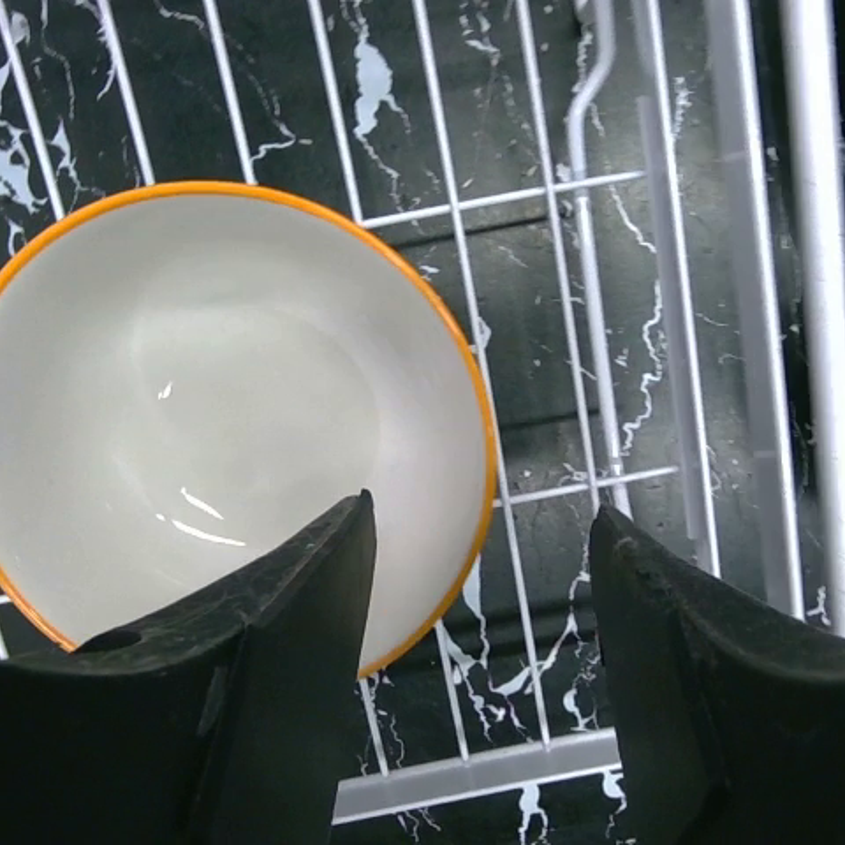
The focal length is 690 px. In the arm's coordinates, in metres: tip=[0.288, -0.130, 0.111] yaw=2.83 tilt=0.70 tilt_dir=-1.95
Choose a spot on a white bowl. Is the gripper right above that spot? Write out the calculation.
White bowl: pixel (205, 360)
Going straight down, the gripper lands at: (478, 515)
Offset right in the image: about -0.069 m
Offset up in the image: about 0.030 m
Image right, in the arm's axes = (cos(yaw), sin(yaw)) = (cos(2.83), sin(2.83)) = (-0.952, 0.307)
Image up, in the arm's axes = (-sin(yaw), cos(yaw)) = (-0.307, -0.952)
Move = offset right * image right + offset up * image up = -0.069 * (-0.952, 0.307) + 0.030 * (-0.307, -0.952) = (0.056, -0.050) m
New position = tip + move = (0.288, -0.130) + (0.056, -0.050) = (0.344, -0.180) m
Distance to move = sqrt(0.056^2 + (-0.050)^2) = 0.075 m
Lined up (within 0.02 m)? 0.075 >= 0.02, so no
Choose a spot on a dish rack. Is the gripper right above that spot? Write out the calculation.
Dish rack: pixel (553, 756)
Going straight down, the gripper lands at: (478, 515)
Offset right in the image: about 0.025 m
Offset up in the image: about -0.095 m
Image right, in the arm's axes = (cos(yaw), sin(yaw)) = (cos(2.83), sin(2.83)) = (-0.952, 0.307)
Image up, in the arm's axes = (-sin(yaw), cos(yaw)) = (-0.307, -0.952)
Move = offset right * image right + offset up * image up = 0.025 * (-0.952, 0.307) + (-0.095) * (-0.307, -0.952) = (0.005, 0.098) m
New position = tip + move = (0.288, -0.130) + (0.005, 0.098) = (0.293, -0.032) m
Distance to move = sqrt(0.005^2 + 0.098^2) = 0.098 m
Lined up (within 0.02 m)? 0.098 >= 0.02, so no
